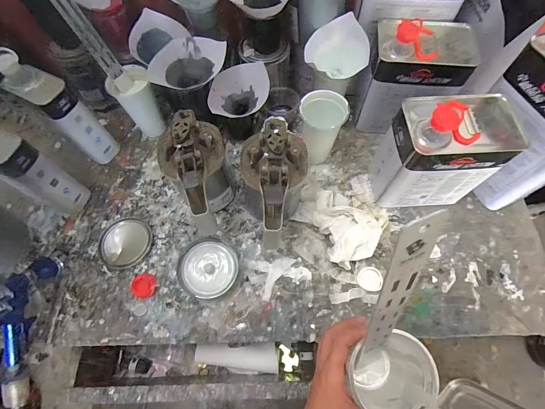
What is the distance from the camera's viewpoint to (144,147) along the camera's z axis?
2.191 feet

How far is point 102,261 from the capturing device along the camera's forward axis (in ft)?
1.796

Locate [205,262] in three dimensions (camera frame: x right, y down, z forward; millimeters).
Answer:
(-115, 99, 514)

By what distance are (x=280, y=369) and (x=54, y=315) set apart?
17.88 inches

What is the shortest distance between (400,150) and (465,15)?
1.031ft

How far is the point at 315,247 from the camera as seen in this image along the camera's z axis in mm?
559

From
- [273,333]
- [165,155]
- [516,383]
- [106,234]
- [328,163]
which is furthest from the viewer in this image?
[516,383]

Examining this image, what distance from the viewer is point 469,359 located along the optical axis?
120.2cm

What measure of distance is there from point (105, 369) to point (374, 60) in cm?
82.2

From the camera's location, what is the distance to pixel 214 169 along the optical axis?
475 mm

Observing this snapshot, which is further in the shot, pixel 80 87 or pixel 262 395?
pixel 80 87

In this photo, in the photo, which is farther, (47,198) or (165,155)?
(47,198)

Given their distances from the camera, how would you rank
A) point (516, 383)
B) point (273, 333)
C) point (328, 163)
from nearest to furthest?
point (273, 333) → point (328, 163) → point (516, 383)

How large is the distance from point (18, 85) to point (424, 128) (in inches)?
25.43

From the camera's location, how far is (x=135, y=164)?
2.113 ft

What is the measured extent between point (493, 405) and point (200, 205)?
1.378 ft

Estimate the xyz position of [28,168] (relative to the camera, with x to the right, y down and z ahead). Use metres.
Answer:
(-0.387, -0.057, 0.473)

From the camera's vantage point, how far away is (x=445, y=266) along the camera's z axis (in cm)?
54.3

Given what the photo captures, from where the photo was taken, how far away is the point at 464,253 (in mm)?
554

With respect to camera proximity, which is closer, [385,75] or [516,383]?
[385,75]

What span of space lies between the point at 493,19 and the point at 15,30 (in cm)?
83.4

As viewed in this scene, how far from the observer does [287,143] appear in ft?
1.541

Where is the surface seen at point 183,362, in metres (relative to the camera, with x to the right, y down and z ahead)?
(-0.202, 0.358, 0.679)
